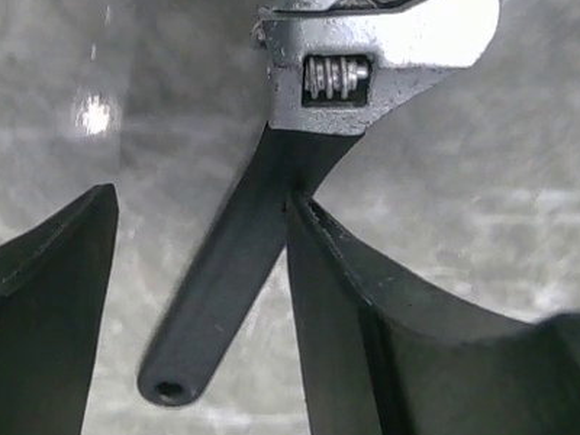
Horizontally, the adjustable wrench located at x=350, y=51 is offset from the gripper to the right.
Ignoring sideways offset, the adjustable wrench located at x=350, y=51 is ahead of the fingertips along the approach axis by 0.6 in.
